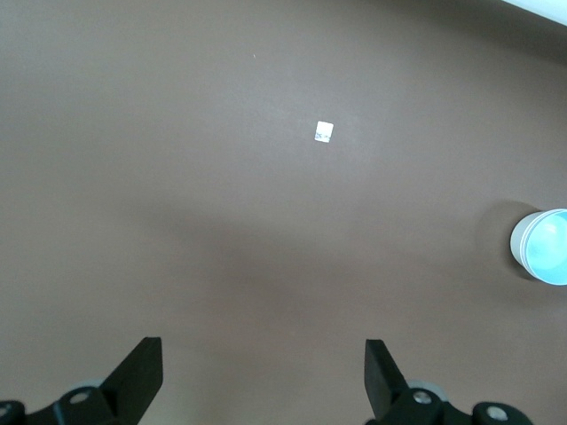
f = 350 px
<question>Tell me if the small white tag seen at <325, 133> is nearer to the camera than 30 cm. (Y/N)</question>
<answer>N</answer>
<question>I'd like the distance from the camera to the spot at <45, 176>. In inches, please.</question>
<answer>22.5</answer>
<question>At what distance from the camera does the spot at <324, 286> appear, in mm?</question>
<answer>589</answer>
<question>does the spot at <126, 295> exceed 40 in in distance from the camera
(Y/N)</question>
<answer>N</answer>
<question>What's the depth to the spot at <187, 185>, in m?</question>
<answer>0.571</answer>
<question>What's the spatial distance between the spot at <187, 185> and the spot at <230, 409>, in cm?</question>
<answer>41.2</answer>
